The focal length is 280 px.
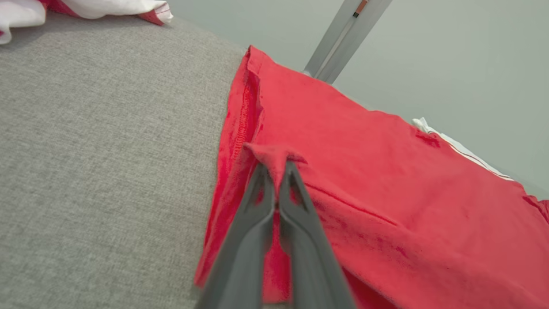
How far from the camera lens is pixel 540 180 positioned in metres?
0.878

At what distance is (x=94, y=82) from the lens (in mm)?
174

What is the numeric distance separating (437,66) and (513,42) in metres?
0.153

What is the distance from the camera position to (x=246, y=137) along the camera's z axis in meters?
0.196

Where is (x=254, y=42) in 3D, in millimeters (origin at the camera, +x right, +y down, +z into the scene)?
(-43, -247, 618)

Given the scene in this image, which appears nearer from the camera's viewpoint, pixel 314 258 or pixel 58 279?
pixel 314 258

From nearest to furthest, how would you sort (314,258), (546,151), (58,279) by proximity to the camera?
(314,258) < (58,279) < (546,151)

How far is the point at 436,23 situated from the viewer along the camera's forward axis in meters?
0.567

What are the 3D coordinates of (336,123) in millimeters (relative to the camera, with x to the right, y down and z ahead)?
(60, -30, 275)

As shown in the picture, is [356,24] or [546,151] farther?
[546,151]

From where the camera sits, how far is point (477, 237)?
24.2cm

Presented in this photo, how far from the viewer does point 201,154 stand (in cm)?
17.3

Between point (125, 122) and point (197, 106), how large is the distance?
52mm

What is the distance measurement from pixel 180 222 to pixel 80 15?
18.8cm

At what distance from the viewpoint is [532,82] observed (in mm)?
646

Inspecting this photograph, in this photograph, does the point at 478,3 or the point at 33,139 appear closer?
the point at 33,139

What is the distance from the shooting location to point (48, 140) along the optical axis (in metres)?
0.137

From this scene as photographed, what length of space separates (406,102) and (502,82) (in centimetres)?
21.3

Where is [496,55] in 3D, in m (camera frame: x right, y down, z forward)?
(0.483, -0.215, 0.606)

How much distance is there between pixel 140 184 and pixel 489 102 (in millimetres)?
821

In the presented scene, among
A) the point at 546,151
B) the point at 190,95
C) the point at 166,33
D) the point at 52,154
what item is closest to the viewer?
the point at 52,154

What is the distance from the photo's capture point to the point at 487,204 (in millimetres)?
290

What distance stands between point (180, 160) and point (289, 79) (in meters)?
0.174
